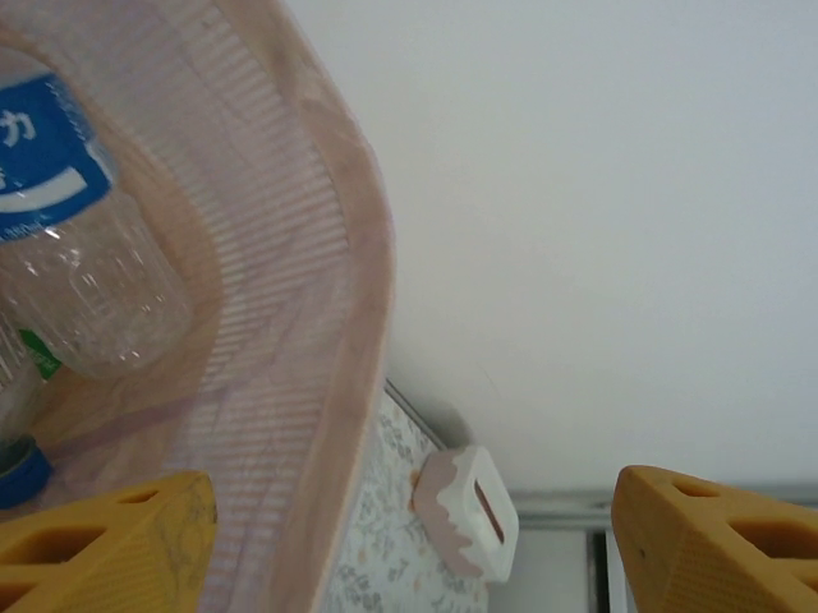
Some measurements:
**Question:** Where is the pink-lined bin at pixel column 350, row 268 left-right relative to the gripper fingers, and how far, in meters? Roughly is fine. Just the number. Positive means right.
**Answer:** -0.03

**Question:** Work out how far the pink-lined bin at pixel column 350, row 268 is from the camera's viewpoint. Use meters. Roughly is fine. Just the number.
**Answer:** 0.23

